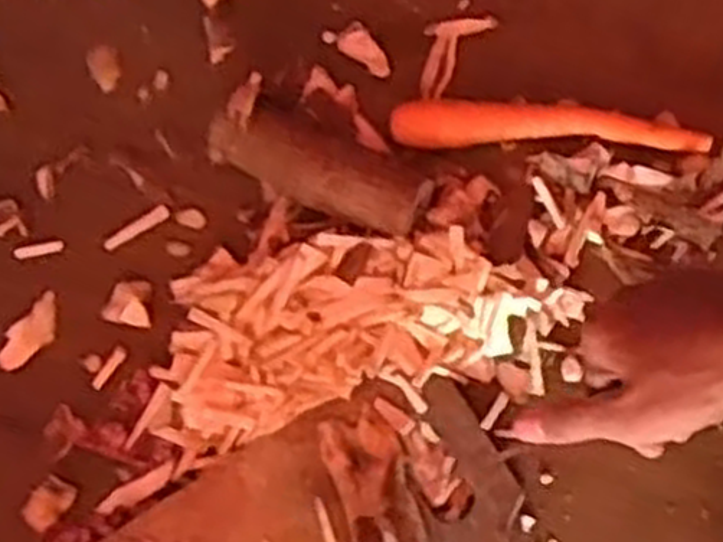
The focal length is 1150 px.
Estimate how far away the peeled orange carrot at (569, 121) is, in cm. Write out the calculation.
Endpoints: (388, 129), (710, 135)
Real size ≈ 18.9 cm
Apparent size = √((710 − 388)² + (135 − 129)²) = 322 px
Depth = focal length × real size / apparent size = 1150 × 18.9 / 322 = 67.5 cm
